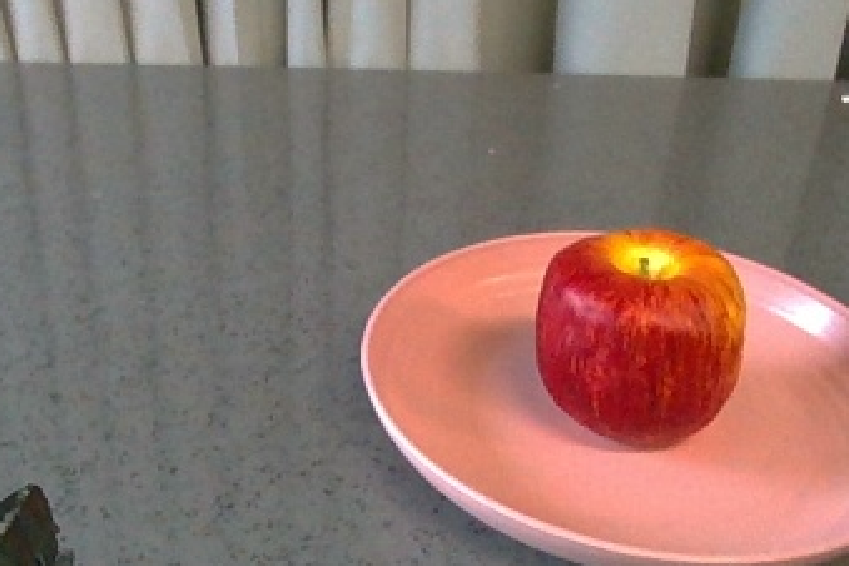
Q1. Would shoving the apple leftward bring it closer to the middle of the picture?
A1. Yes.

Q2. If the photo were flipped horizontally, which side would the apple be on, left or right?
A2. Left.

